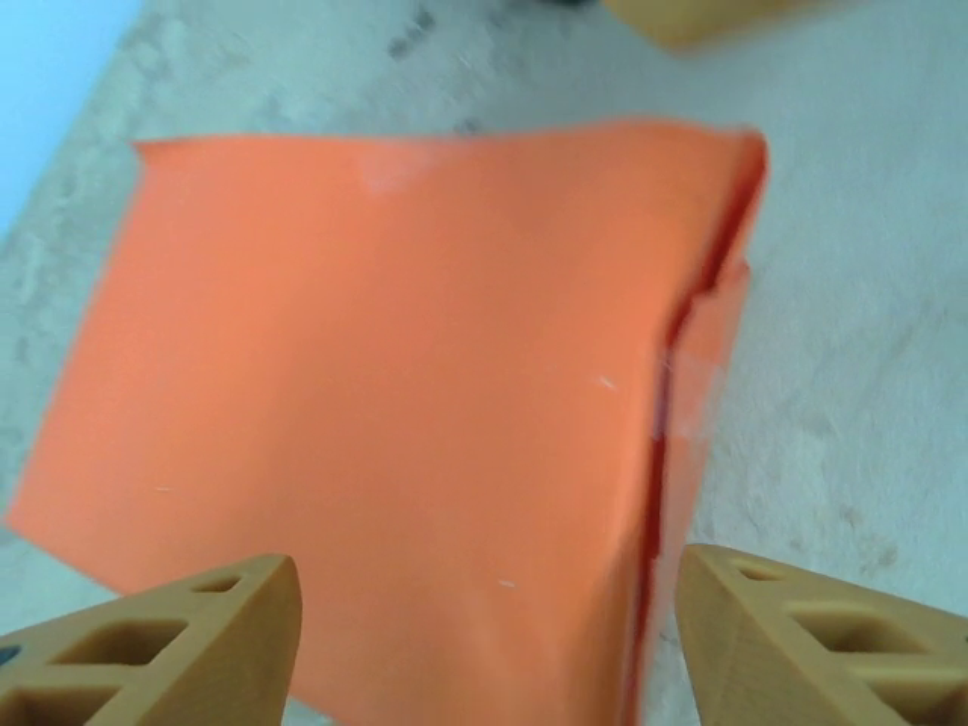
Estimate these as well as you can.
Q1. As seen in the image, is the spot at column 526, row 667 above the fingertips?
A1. no

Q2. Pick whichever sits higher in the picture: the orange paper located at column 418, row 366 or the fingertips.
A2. the orange paper located at column 418, row 366

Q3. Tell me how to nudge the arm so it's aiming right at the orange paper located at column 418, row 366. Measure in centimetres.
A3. 1.6 centimetres to the left, 0.7 centimetres up

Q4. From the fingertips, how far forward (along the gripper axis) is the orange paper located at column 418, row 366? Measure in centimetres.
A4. 5.8 centimetres

